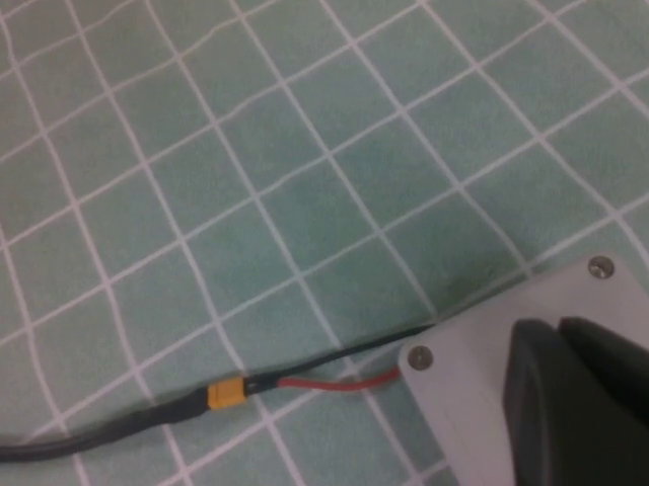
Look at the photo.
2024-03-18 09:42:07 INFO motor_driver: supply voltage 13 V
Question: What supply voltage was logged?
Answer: 13 V

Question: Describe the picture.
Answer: A pale box or plate with screws at its corners sits on a green cloth with a white grid, with black and red wires and an orange connector beside it and a dark gripper part at the lower right.

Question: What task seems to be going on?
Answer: Possibly handling a wired box

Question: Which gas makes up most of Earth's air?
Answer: Nitrogen

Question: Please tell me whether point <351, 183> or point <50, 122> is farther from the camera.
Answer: point <50, 122>

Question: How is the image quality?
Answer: Dim and slightly blurry

